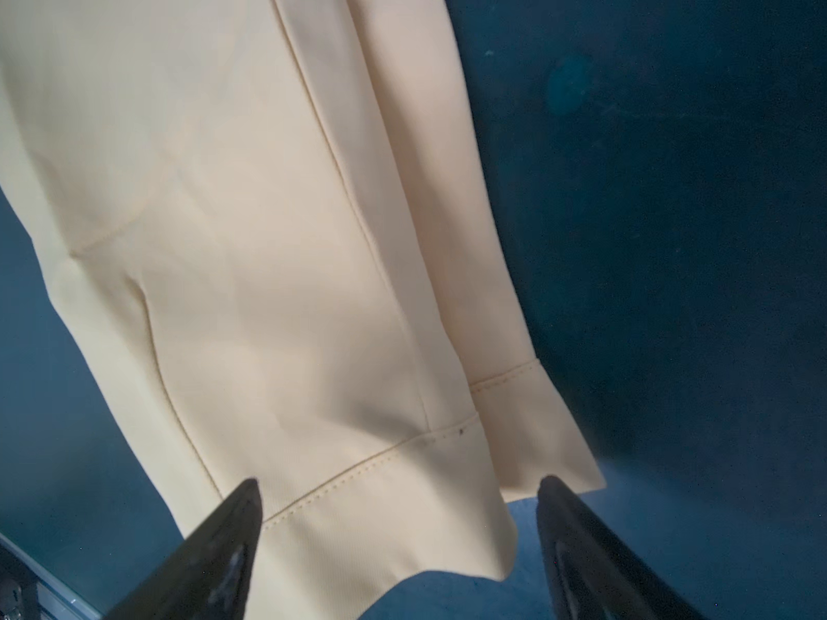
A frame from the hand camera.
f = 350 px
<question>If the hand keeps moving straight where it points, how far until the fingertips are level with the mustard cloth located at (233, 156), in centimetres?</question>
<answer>~6.7 centimetres</answer>
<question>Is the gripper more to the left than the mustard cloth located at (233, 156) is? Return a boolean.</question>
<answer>False</answer>
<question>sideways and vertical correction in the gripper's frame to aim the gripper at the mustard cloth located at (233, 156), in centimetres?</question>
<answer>Left 5.4 centimetres / up 7.5 centimetres</answer>
